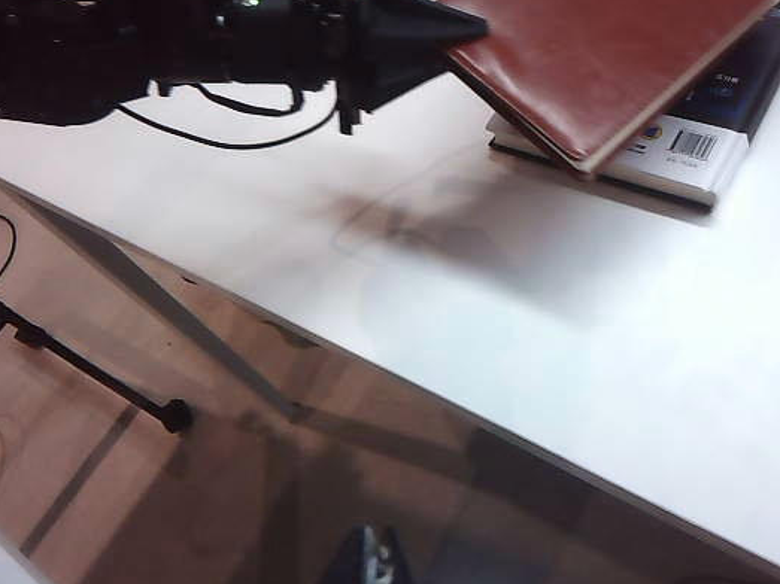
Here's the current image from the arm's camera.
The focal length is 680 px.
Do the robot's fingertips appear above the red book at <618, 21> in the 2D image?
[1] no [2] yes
1
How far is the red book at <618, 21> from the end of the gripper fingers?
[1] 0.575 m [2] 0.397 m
2
